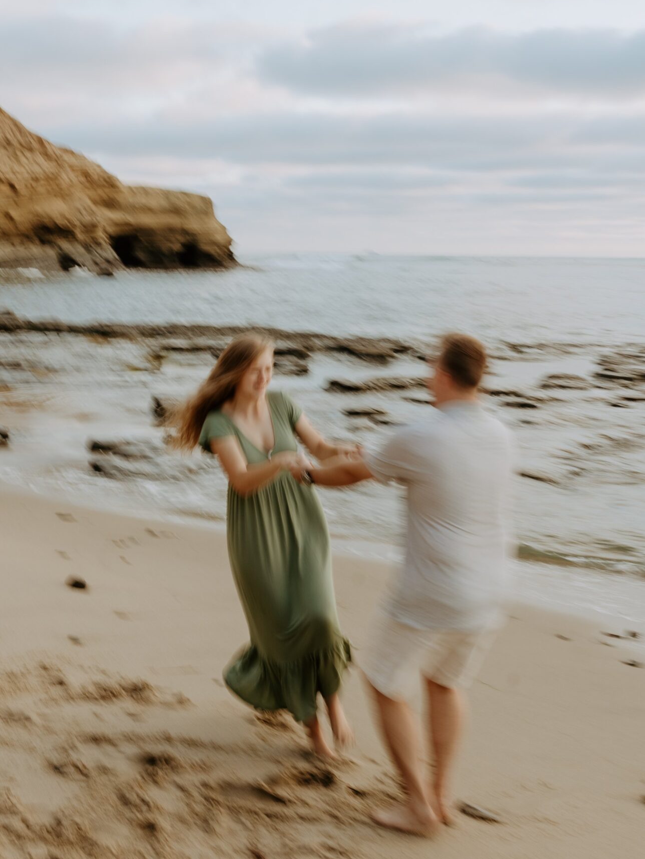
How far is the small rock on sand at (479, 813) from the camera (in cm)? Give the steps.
Opposite edges: (457, 805), (500, 822)
Real size ≈ 17.0 cm
Size in pixels = √((500 − 457)² + (822 − 805)²) = 46 px
Focal length ≈ 950 px
Distance = focal length × real size / size in pixels = 950 × 17.0 / 46 = 351.1 cm
